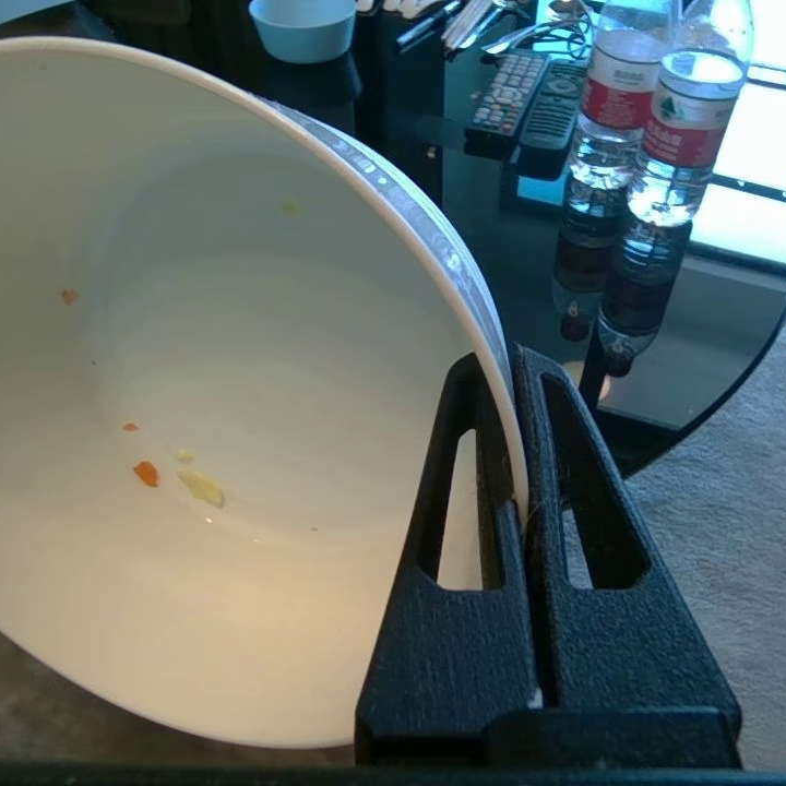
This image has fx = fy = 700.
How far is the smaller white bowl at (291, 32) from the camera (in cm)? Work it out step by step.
Actual size ≈ 10.6 cm
Edge pixels: (258, 32), (353, 32)
Size in the image = 353 - 258 = 95 px
Distance = focal length * actual size / size in the image = 700 * 10.6 / 95 = 78.1 cm
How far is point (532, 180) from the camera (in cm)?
65.5
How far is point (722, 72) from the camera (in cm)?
50.2
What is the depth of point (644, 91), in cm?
56.5
